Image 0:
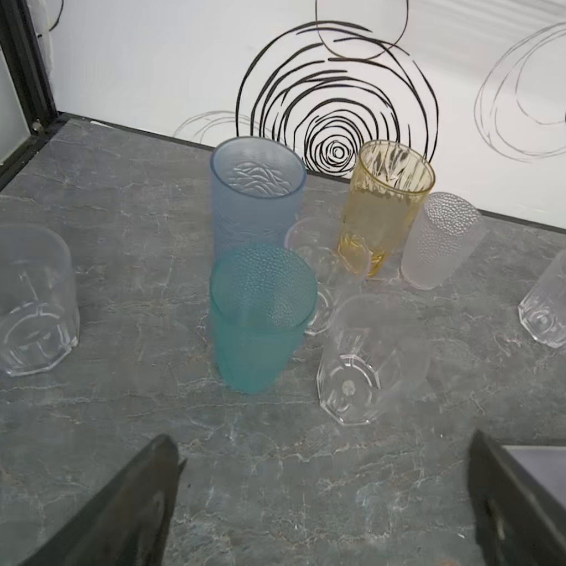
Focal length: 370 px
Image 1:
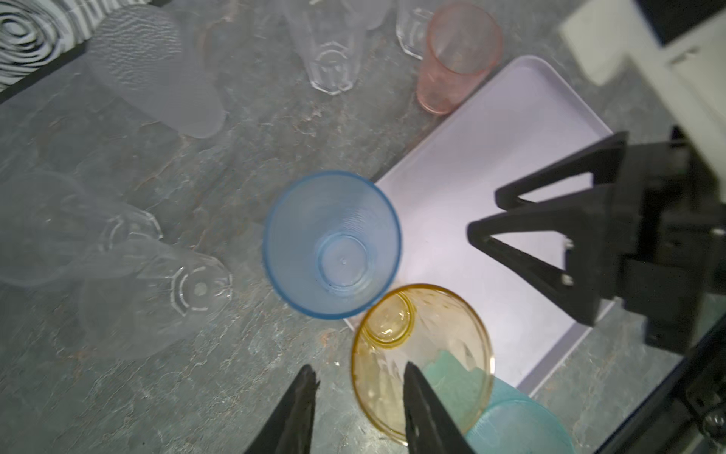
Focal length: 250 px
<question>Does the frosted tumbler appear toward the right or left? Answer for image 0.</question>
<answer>right</answer>
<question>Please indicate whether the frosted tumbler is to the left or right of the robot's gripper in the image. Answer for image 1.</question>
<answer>left</answer>
